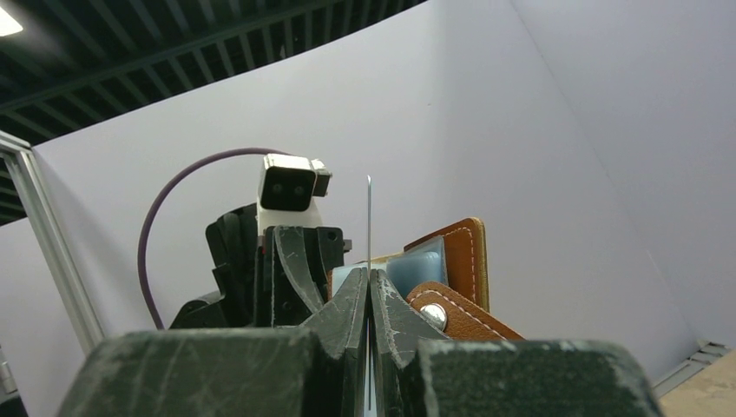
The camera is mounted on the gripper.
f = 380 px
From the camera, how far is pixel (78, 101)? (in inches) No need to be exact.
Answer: Around 104 inches.
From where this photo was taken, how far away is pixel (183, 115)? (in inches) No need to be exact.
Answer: I'd say 29 inches.
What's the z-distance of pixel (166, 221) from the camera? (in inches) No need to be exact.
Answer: Around 28 inches.
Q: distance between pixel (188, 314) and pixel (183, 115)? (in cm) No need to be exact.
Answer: approx 51 centimetres
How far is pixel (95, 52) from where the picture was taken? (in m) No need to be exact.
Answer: I'd estimate 2.47 metres.
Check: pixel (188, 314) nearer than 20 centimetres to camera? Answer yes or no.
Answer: No
